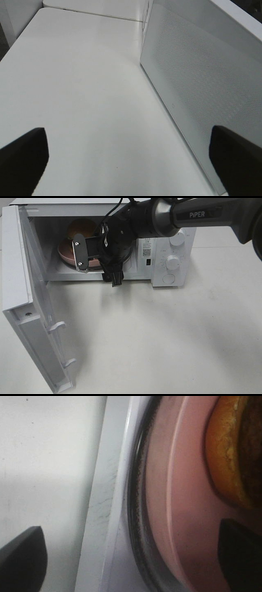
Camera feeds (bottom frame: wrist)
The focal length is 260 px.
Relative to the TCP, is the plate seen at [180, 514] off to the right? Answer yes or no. yes
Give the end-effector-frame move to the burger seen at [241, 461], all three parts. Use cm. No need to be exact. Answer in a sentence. Travel 8 cm right, 2 cm up and 7 cm forward.
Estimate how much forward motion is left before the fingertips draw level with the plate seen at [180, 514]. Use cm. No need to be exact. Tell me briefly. 7 cm more.
